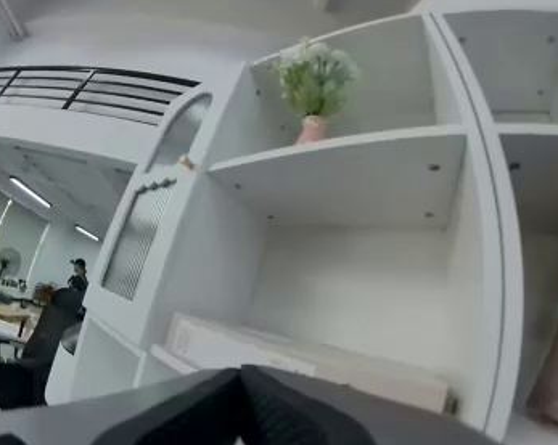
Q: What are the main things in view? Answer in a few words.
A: White shelves, flowers in a pink vase, a long pale box, a railing, ceiling lights, a person, a fan and a dark gripper.
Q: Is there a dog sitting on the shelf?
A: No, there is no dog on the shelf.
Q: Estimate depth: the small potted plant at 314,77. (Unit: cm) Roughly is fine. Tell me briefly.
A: It's roughly 43cm from the lens.
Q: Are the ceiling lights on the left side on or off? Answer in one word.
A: On
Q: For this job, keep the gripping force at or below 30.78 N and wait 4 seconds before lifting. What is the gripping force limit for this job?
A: The gripping force limit is 30.78 N.
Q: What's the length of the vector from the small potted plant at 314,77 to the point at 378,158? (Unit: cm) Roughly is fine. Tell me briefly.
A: Somewhere around 23cm.
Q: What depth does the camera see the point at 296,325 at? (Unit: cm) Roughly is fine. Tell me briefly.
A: The depth is 46cm.
